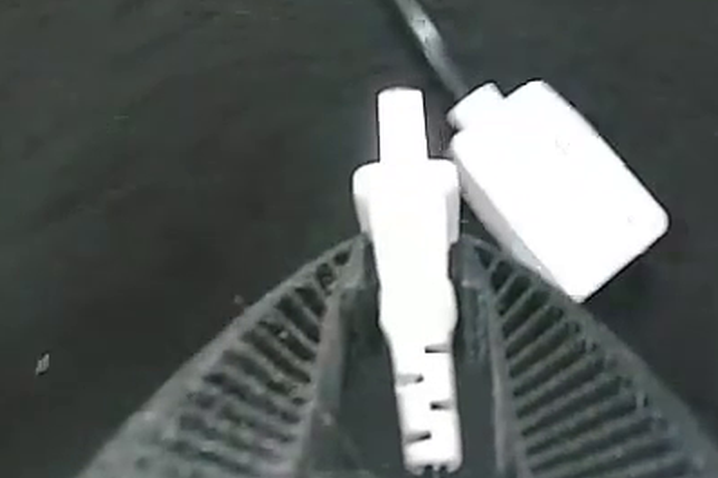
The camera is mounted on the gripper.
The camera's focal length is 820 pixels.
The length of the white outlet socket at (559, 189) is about 5.6 centimeters.
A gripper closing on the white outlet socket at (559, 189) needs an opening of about 3.4 centimeters.
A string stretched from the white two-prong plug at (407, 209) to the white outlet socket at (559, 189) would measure 7.3 centimeters.
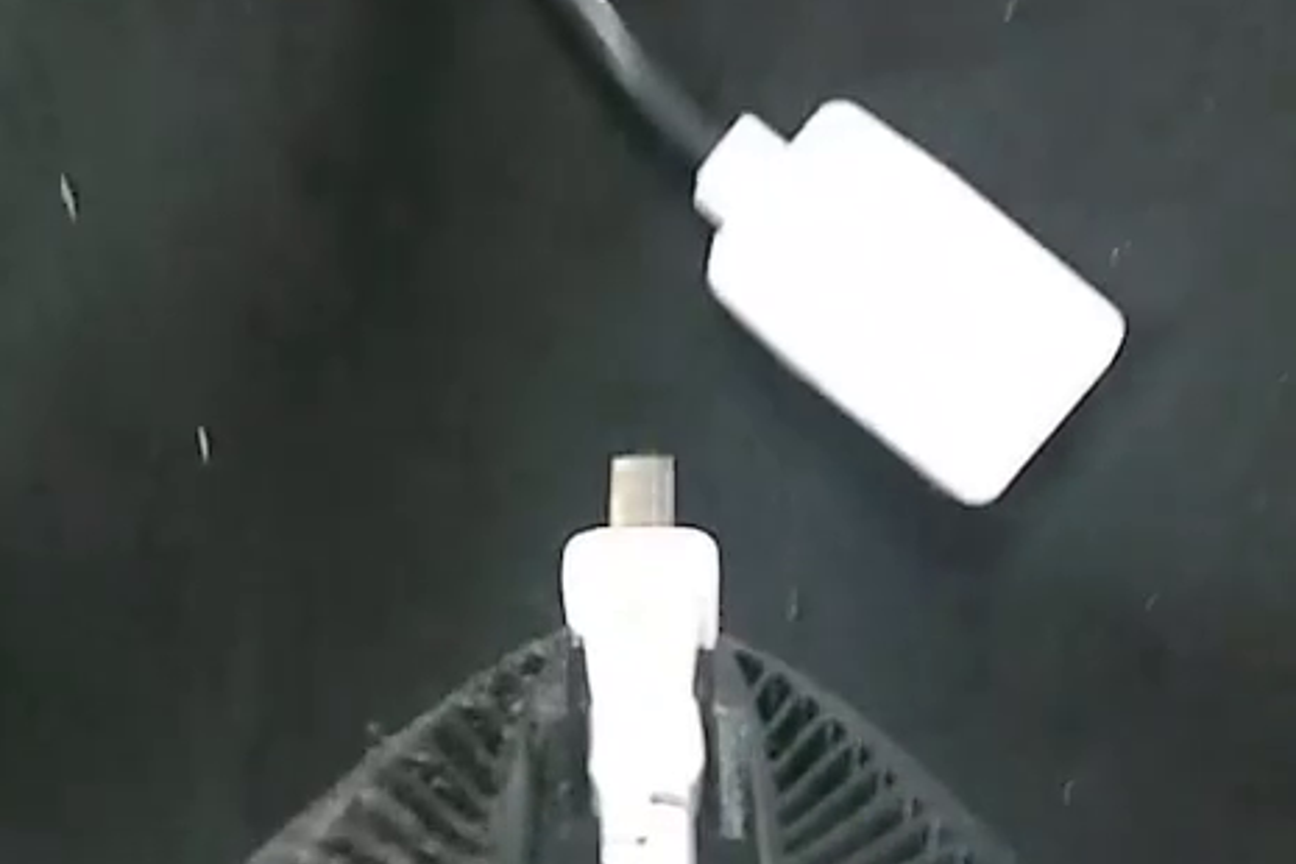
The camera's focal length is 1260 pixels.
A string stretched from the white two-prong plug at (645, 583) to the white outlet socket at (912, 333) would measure 5.4 centimeters.
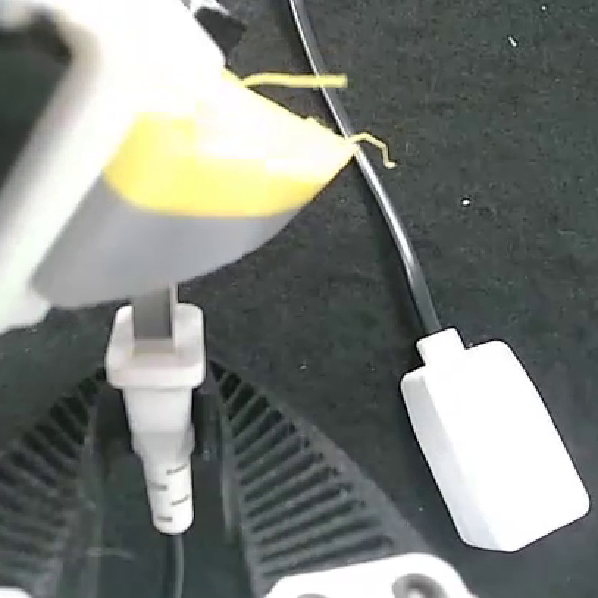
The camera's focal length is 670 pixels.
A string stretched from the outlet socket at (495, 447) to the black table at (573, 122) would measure 11.9 centimeters.
